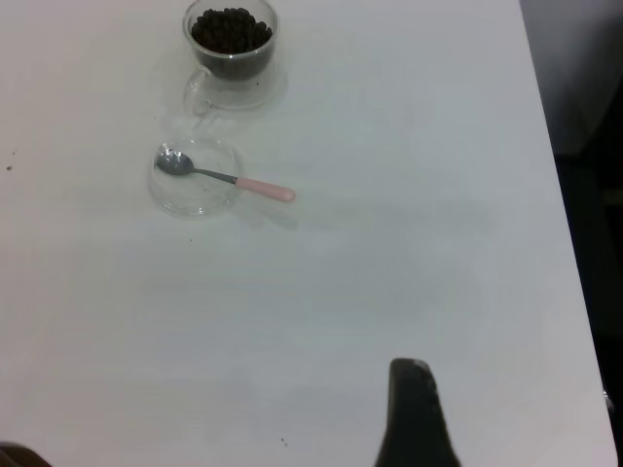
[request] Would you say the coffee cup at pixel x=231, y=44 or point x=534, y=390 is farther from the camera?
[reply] The coffee cup at pixel x=231, y=44
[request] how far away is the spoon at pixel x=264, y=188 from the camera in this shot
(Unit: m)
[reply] 0.516 m
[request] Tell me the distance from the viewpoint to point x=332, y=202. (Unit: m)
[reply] 0.535 m
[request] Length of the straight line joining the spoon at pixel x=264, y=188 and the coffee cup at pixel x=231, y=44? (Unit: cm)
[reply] 14.4 cm
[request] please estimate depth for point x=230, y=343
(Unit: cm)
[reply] 46.8 cm
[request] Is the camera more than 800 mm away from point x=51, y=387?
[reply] Nope
